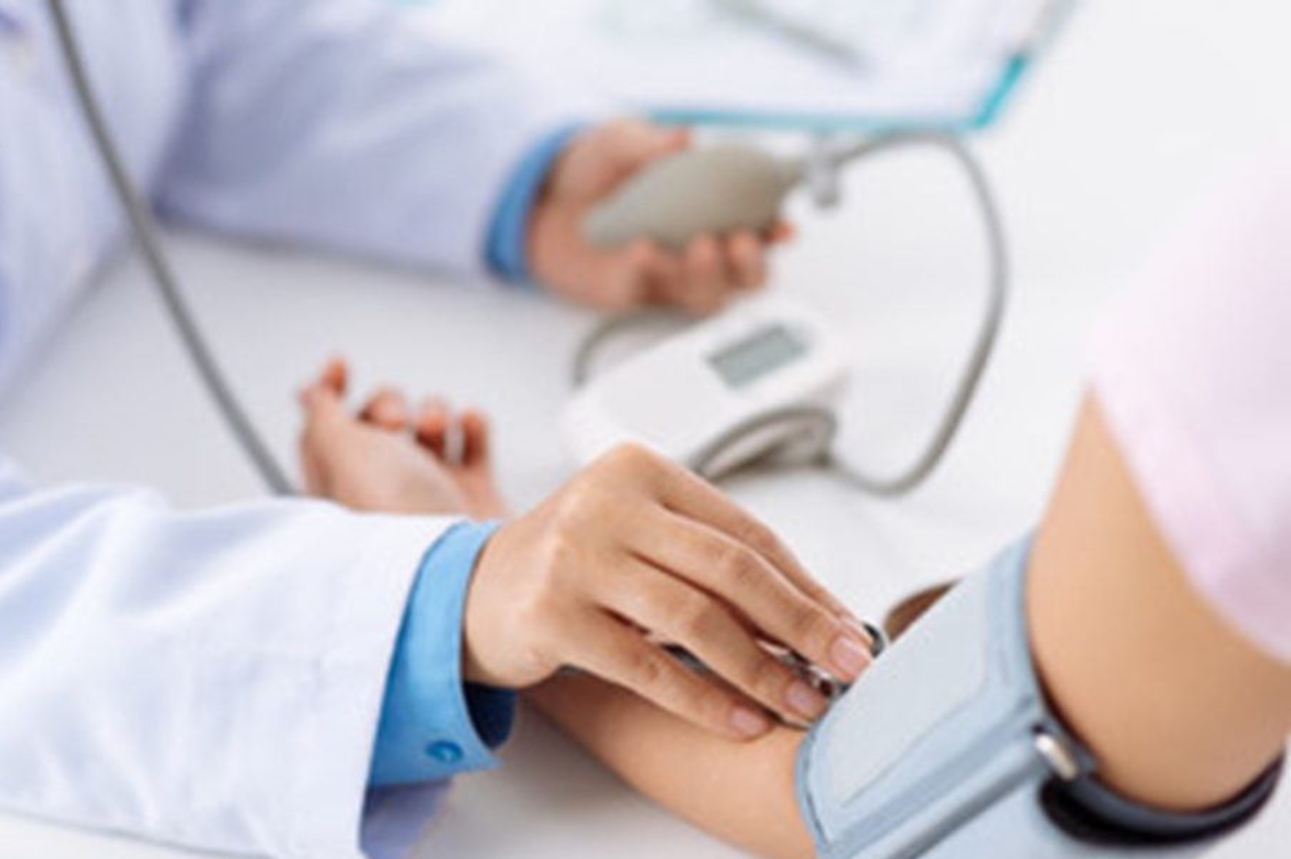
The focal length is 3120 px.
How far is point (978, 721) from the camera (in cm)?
92.0
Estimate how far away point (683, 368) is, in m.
1.28
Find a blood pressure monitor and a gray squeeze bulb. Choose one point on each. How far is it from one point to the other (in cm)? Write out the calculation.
Blood pressure monitor: at (720, 390), depth ≈ 127.0 cm
Gray squeeze bulb: at (696, 197), depth ≈ 138.8 cm
Gap across the image ≈ 9.0 cm
Depth gap = 138.8 − 127.0 = 11.8 cm
Straight-line distance = √(gap across the image² + depth gap²) = √(9.0² + 11.8²) = 14.8 cm
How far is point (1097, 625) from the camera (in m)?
0.87
